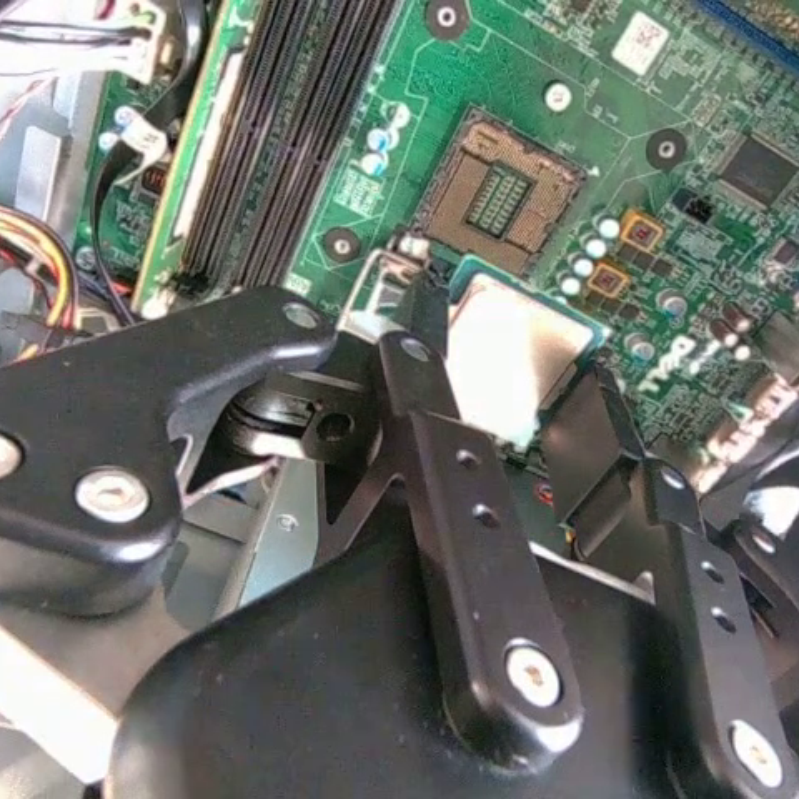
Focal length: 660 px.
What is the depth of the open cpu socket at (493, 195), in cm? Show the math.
Physical size ≈ 4.1 cm
Edge pixels: (439, 165), (552, 229)
Size in the image = √((552 − 439)² + (229 − 165)²) = 130 px
Depth = focal length × physical size / size in the image = 660 × 4.1 / 130 = 20.8 cm
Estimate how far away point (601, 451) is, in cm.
13.1
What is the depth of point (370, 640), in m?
0.07
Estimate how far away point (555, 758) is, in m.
0.06
